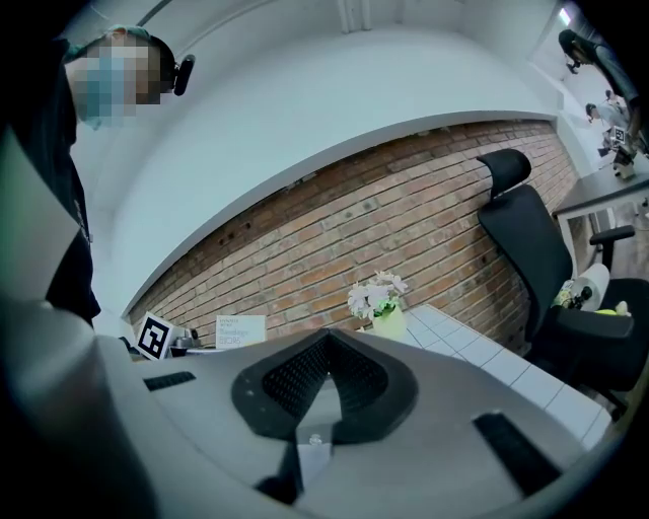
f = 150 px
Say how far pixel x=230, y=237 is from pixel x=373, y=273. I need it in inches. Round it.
28 in
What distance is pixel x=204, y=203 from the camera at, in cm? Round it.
59 cm
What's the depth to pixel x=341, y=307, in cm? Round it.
60 cm
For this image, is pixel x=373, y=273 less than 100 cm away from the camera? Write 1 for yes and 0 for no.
1
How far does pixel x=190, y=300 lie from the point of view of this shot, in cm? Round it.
78 cm
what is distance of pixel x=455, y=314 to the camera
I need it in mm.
512 mm
